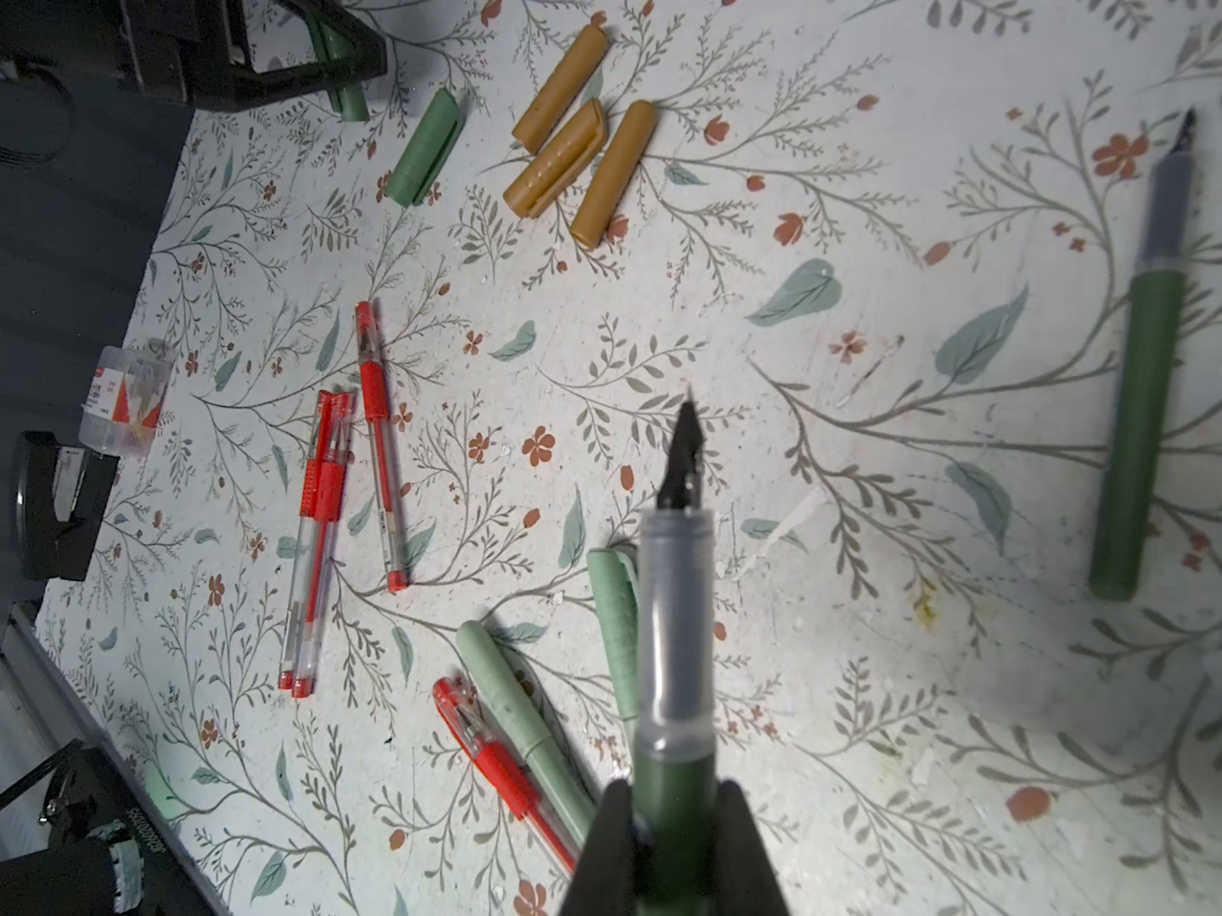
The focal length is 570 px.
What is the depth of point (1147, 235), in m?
0.150
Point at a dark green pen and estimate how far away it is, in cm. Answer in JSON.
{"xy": [1156, 285], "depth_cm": 14.5}
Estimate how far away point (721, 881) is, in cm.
7.2
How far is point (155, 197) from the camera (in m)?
0.462
